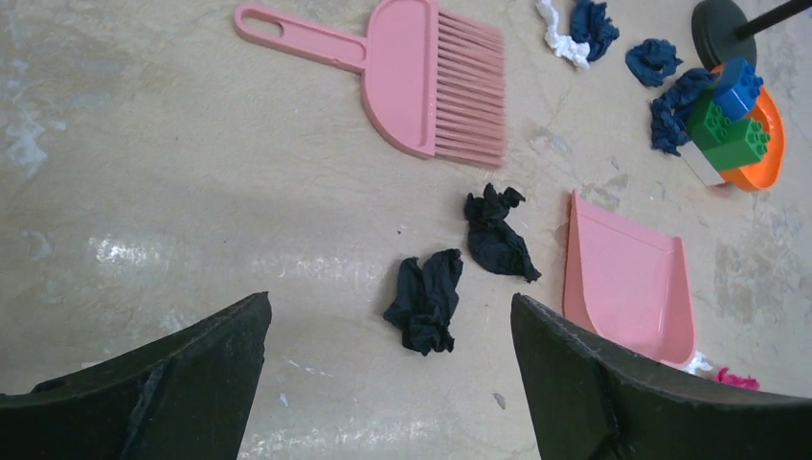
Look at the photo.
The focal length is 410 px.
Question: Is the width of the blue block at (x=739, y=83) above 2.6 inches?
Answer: no

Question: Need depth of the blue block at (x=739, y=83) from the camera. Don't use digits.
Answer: fifteen inches

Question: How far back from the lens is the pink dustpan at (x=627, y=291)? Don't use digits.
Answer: fourteen inches

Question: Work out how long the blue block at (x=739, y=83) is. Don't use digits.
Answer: two inches

